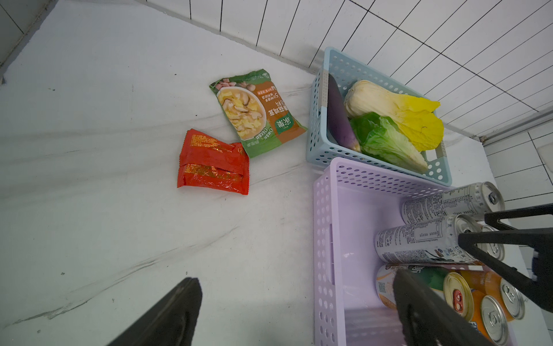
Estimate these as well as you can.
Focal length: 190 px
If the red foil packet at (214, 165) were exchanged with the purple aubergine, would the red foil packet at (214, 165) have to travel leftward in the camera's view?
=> no
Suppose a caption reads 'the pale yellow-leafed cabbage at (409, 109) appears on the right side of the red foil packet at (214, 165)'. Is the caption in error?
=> no
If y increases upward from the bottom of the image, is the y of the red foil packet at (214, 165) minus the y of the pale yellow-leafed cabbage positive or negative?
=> negative
